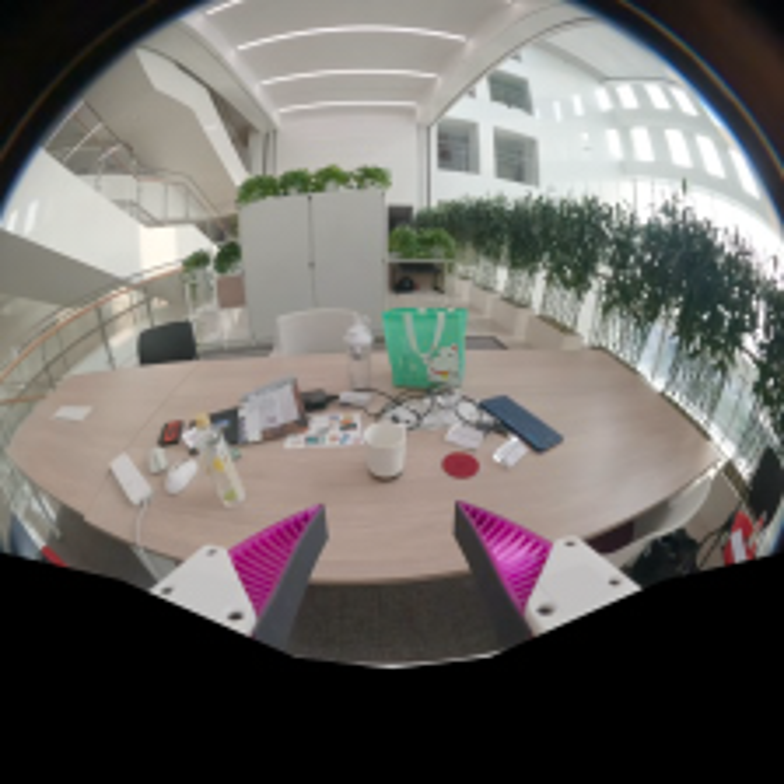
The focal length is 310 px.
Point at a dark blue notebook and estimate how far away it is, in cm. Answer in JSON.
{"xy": [519, 425], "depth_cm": 82.4}
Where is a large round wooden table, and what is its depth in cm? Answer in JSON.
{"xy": [596, 439], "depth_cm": 76.6}
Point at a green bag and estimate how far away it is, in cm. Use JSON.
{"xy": [425, 344], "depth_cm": 95.9}
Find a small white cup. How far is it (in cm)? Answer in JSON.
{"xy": [386, 449], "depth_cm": 61.9}
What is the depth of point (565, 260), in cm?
262.8
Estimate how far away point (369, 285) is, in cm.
308.3
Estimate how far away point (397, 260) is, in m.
3.048
